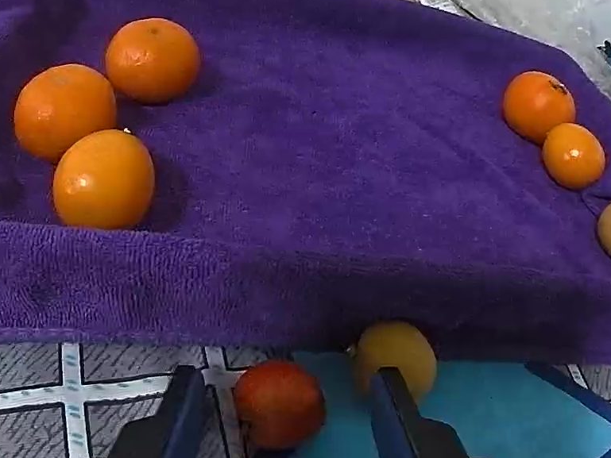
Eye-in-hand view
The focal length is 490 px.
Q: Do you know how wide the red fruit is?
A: Roughly 22 mm
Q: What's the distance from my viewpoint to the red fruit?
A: Roughly 114 mm
